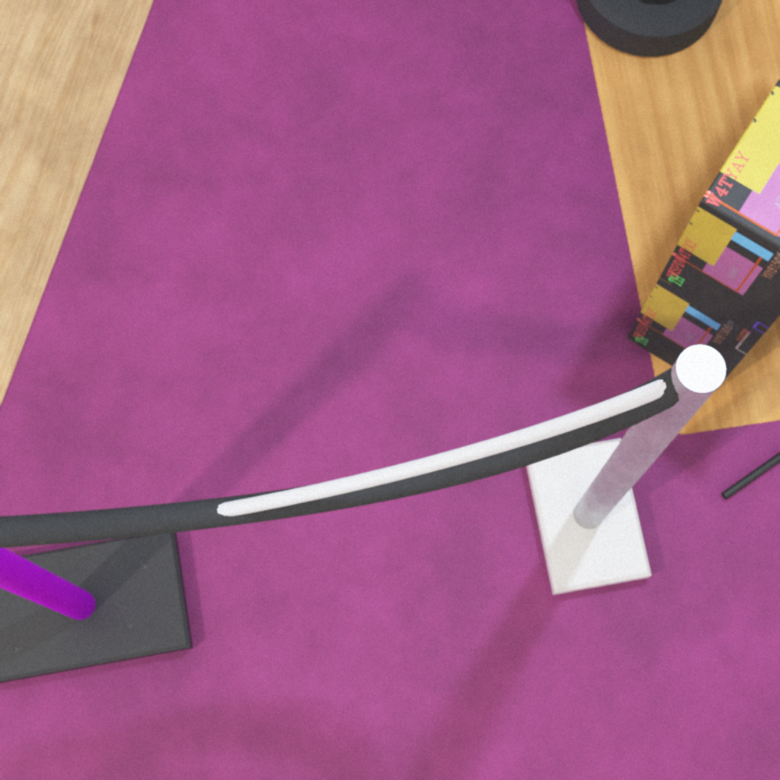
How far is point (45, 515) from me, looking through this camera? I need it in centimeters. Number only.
59.5
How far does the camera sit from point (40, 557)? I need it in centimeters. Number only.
83.8
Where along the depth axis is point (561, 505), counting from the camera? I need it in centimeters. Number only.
84.3
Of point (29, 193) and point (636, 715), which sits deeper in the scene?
point (29, 193)
